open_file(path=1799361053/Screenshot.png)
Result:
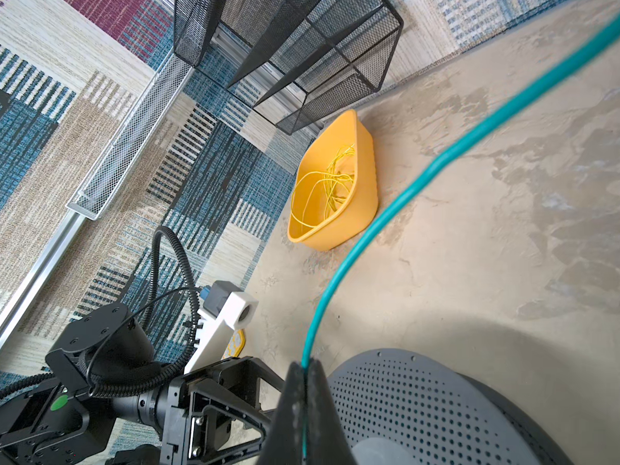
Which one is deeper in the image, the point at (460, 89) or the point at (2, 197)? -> point at (2, 197)
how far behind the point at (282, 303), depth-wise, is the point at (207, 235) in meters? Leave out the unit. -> 0.201
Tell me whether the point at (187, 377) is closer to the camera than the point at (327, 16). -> Yes.
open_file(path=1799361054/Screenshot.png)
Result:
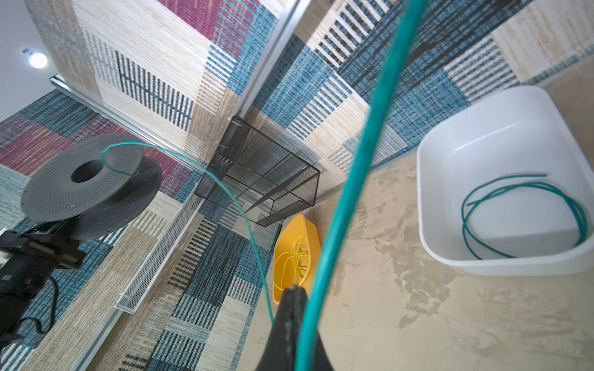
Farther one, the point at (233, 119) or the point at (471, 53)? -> point at (233, 119)
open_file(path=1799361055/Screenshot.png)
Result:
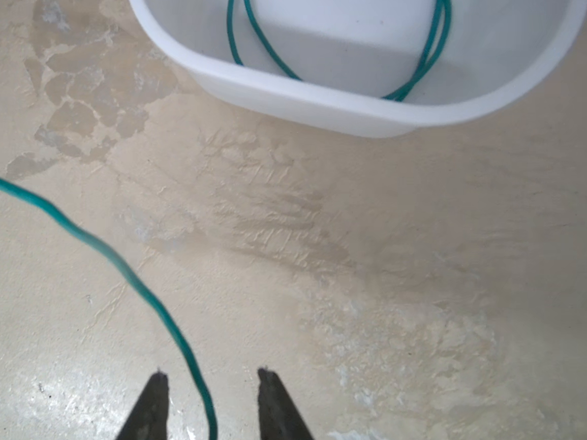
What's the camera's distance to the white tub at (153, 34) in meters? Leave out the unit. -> 0.118
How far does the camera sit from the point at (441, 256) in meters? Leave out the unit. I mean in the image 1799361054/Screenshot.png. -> 0.269
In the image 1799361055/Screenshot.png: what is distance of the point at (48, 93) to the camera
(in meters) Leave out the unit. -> 0.176
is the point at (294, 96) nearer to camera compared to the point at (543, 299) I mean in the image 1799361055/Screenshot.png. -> Yes.
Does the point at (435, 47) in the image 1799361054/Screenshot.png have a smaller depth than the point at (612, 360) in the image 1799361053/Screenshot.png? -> No.
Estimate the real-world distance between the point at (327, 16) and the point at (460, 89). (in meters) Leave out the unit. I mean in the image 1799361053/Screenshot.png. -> 0.284
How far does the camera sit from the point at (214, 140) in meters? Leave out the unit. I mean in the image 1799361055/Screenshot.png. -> 0.185
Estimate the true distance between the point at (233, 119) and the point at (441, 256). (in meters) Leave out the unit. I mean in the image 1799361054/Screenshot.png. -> 0.523
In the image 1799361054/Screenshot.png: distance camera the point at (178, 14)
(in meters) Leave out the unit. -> 0.441
